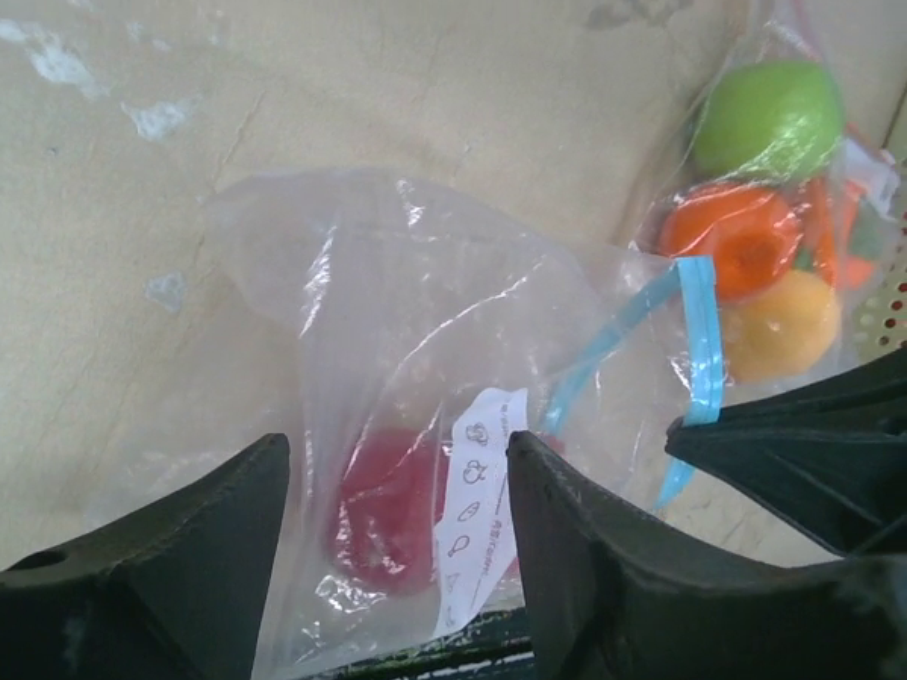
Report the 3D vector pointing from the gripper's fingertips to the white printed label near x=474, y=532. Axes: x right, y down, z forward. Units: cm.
(2.6, 5.1, 8.8)
